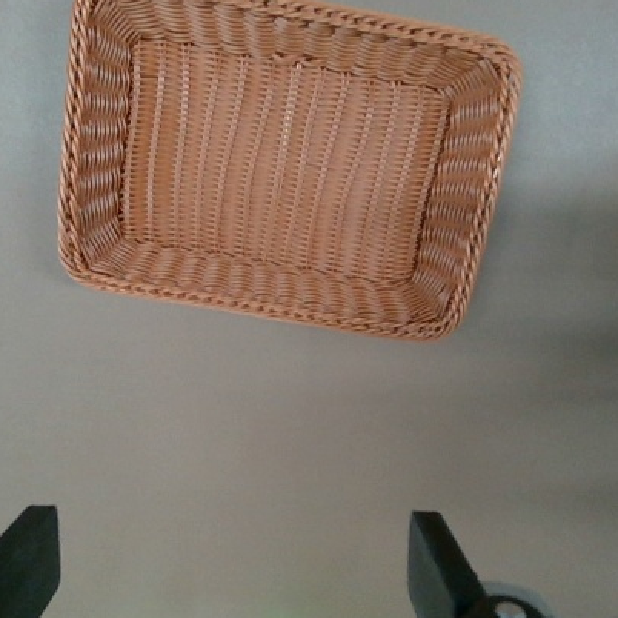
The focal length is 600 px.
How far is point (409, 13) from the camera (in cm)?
49.6
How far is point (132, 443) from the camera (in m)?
0.60
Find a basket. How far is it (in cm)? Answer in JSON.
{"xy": [283, 151], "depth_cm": 52.6}
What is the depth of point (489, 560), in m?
0.65
